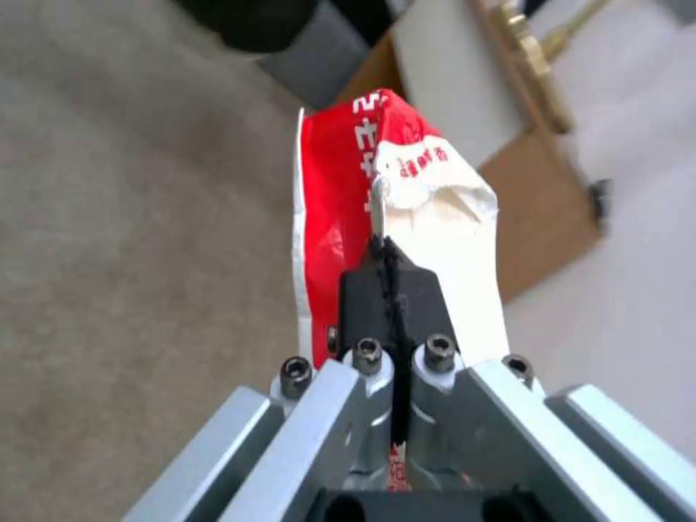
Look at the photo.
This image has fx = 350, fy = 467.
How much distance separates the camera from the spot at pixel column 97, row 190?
49 cm.
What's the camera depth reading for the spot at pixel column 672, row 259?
58 cm.
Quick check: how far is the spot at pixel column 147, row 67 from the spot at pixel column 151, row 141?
14 cm.
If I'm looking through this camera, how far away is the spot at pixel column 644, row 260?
61 cm.
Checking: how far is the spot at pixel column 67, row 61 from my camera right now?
53 cm.
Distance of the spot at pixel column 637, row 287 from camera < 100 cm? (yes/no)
Yes.
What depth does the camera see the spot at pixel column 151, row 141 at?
59 cm.
